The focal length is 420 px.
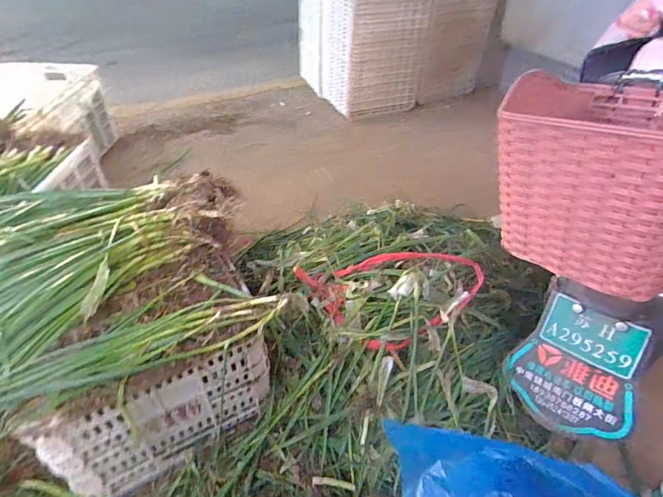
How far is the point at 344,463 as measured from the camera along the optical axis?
836 millimetres

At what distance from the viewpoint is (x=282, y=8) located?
2549mm

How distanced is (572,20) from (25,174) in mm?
1443

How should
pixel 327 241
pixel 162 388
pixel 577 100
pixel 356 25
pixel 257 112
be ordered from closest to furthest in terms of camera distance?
pixel 577 100 → pixel 162 388 → pixel 327 241 → pixel 356 25 → pixel 257 112

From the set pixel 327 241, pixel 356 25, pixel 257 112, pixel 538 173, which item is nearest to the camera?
pixel 538 173

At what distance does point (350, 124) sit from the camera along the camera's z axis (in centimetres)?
176.1

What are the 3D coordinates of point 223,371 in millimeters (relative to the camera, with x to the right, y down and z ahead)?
(-200, 228, 770)

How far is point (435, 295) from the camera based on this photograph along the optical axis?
33.15 inches

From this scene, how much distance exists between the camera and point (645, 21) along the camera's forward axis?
803 millimetres

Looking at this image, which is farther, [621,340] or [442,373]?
[442,373]

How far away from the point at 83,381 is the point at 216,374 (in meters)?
0.212

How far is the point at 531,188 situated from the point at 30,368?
82.4 cm

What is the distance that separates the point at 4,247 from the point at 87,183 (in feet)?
1.345

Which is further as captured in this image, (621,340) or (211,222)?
(211,222)

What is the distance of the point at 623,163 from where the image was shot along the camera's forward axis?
43.1 centimetres

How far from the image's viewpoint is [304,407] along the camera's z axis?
0.866 metres

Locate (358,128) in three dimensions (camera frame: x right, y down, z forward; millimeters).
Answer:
(115, -511, 1769)

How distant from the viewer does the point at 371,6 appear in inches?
53.04

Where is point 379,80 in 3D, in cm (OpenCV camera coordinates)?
(18.3, -64.6, 159.1)

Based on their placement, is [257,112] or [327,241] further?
[257,112]

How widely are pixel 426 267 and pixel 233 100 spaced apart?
1.340 m

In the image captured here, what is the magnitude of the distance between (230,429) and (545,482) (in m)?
0.658

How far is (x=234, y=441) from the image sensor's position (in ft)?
2.894
